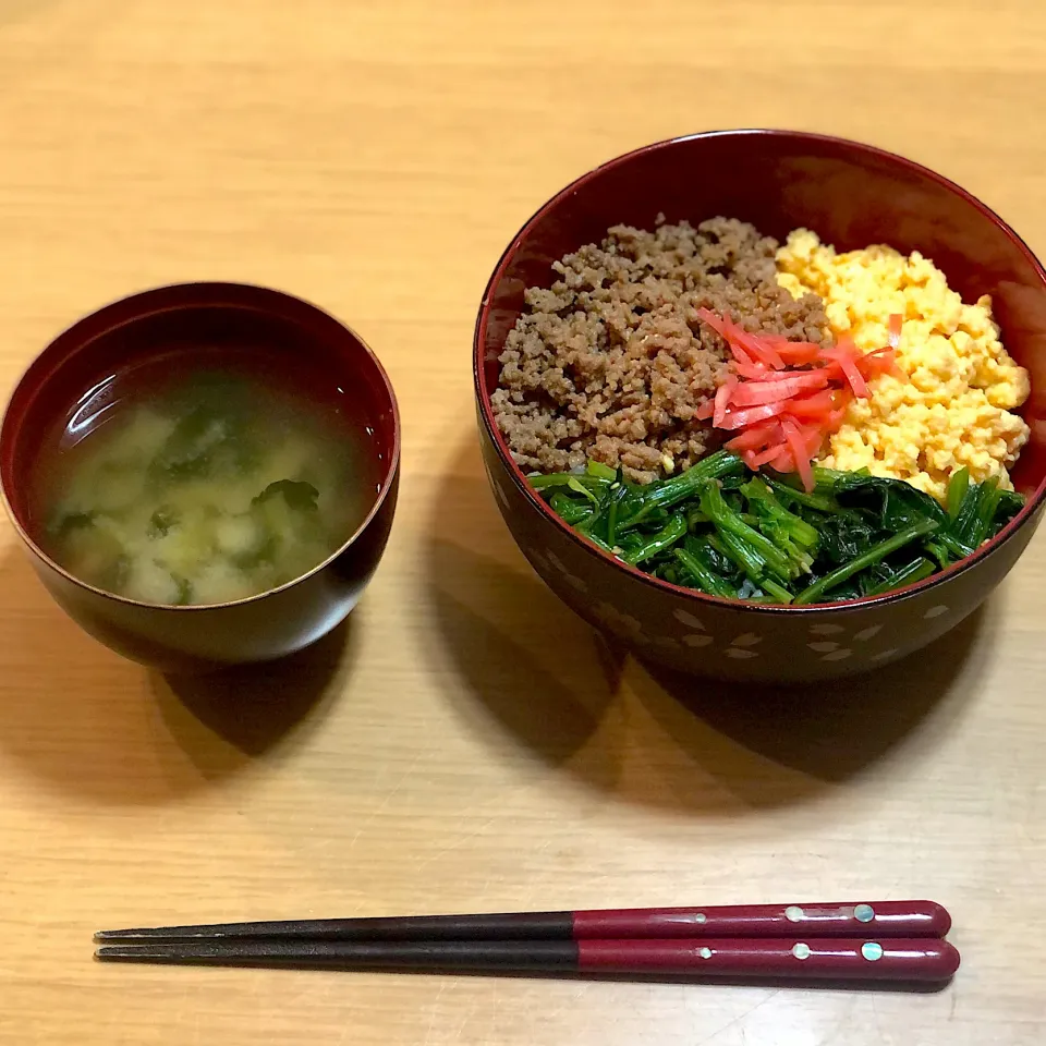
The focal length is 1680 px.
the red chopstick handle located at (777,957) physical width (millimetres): 9
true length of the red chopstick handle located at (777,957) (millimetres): 94
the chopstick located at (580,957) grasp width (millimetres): 6
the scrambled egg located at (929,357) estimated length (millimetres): 90
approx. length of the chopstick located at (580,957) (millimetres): 211
